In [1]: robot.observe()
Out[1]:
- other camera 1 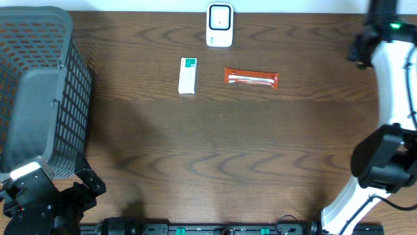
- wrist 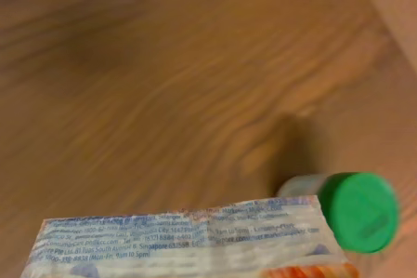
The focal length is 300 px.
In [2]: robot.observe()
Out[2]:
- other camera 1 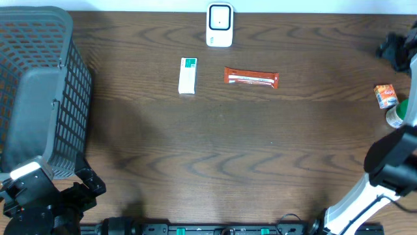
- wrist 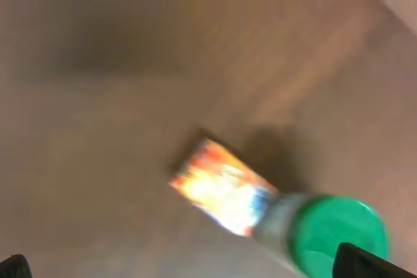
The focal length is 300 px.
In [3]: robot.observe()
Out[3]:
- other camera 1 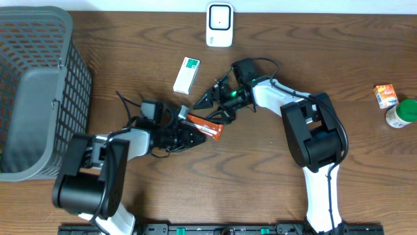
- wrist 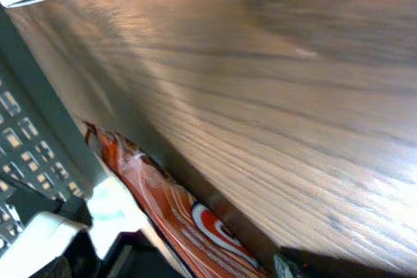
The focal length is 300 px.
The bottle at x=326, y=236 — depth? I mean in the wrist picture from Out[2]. 207 mm.
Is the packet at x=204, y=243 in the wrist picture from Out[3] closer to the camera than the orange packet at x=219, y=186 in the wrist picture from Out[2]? Yes.
